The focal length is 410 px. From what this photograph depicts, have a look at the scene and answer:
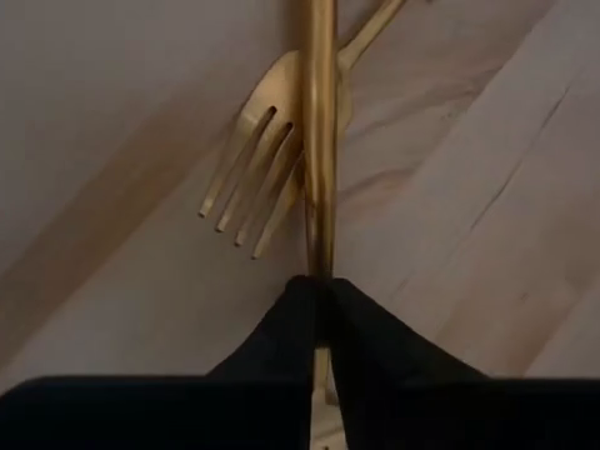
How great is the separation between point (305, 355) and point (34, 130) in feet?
0.190

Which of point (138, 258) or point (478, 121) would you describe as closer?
point (138, 258)

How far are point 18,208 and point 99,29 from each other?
0.033m

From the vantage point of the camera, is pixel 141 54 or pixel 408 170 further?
pixel 408 170

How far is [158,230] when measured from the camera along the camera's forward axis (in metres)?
0.076

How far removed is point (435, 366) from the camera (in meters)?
0.061

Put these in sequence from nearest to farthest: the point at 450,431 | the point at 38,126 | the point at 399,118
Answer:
the point at 450,431 < the point at 38,126 < the point at 399,118

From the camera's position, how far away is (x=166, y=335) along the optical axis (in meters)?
0.080

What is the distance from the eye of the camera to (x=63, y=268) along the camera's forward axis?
0.232 feet

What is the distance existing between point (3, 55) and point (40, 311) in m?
0.043

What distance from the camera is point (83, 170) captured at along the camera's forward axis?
2.72 inches

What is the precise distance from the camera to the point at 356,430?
0.075 m

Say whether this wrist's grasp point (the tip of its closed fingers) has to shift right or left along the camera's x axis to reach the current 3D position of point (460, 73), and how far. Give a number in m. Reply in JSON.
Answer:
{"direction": "right", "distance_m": 0.029}

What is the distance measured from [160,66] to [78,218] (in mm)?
30

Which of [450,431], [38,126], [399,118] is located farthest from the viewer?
[399,118]

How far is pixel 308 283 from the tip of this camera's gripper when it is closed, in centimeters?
1.7

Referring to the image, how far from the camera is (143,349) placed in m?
0.079

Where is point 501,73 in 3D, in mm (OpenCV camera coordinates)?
(48, -36, 97)

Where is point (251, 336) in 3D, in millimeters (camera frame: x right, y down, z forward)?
(-8, 19, 70)

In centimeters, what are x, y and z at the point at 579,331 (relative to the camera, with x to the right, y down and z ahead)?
(8.6, 3.3, 12.5)

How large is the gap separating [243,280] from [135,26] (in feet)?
0.168

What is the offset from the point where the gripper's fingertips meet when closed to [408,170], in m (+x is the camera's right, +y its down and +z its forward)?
(0.018, -0.033, -0.016)

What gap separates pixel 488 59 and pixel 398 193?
3.7 cm

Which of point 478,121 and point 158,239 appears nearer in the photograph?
point 158,239

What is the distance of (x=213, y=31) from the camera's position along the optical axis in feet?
0.238

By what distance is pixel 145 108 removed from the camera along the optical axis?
7.1 cm
